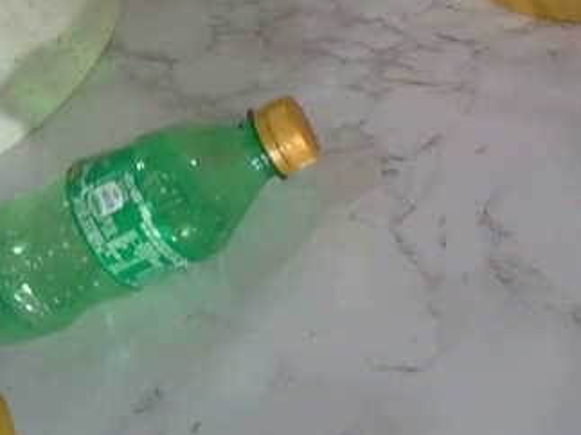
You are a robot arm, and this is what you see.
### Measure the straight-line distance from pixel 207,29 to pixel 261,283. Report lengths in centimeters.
roughly 18.3 cm

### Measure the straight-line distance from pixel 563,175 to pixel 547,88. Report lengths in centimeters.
roughly 4.4 cm

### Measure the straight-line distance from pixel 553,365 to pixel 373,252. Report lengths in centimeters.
roughly 8.2 cm

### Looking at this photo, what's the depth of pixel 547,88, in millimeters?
roughly 280 mm

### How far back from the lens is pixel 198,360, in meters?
roughly 0.290 m

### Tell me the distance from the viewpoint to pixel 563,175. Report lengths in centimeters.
roughly 25.6 cm

